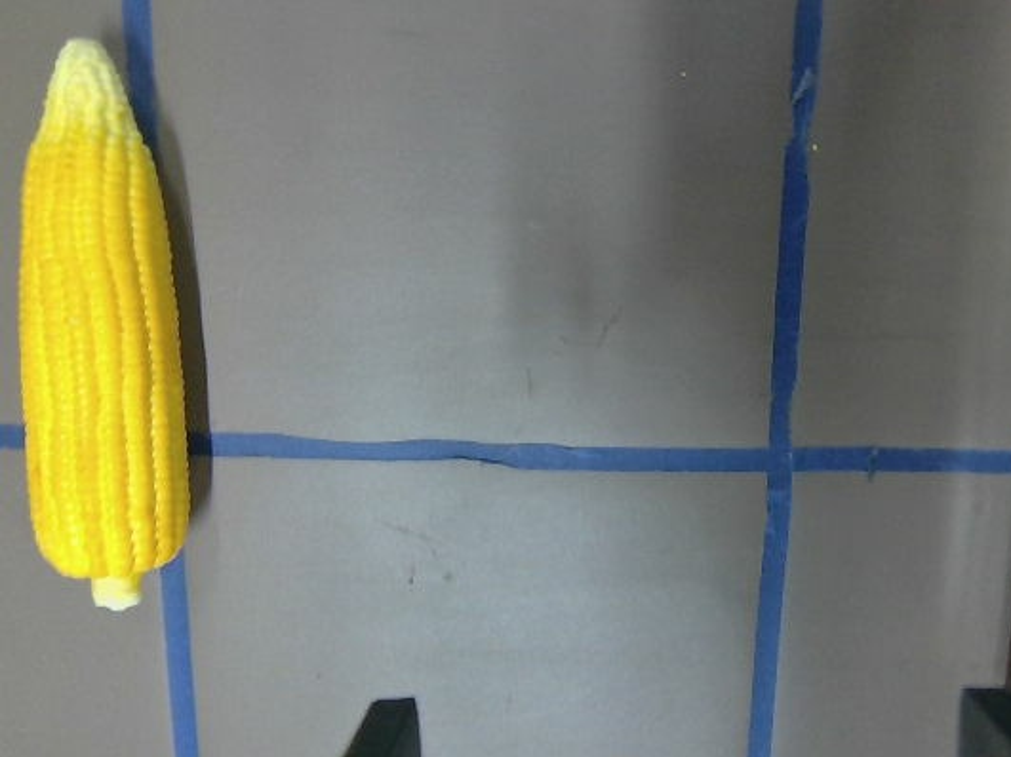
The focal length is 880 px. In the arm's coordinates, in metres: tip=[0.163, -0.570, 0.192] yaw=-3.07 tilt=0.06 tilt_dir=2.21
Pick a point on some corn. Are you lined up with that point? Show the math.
Corn: pixel (99, 307)
Going straight down, the gripper lands at: (631, 459)
Error right in the picture ~ -0.180 m
Error up in the picture ~ 0.068 m
Picture right, in the arm's axes = (cos(yaw), sin(yaw)) = (cos(-3.07), sin(-3.07)) = (-0.997, -0.072)
Picture up, in the arm's axes = (-sin(yaw), cos(yaw)) = (0.072, -0.997)
Move = error right * picture right + error up * picture up = -0.180 * (-0.997, -0.072) + 0.068 * (0.072, -0.997) = (0.184, -0.055) m
Goal = tip + move = (0.163, -0.570) + (0.184, -0.055) = (0.347, -0.625) m
Length of the move = sqrt(0.184**2 + (-0.055)**2) = 0.192 m
Lined up (within 0.02 m)? 0.192 >= 0.02, so no
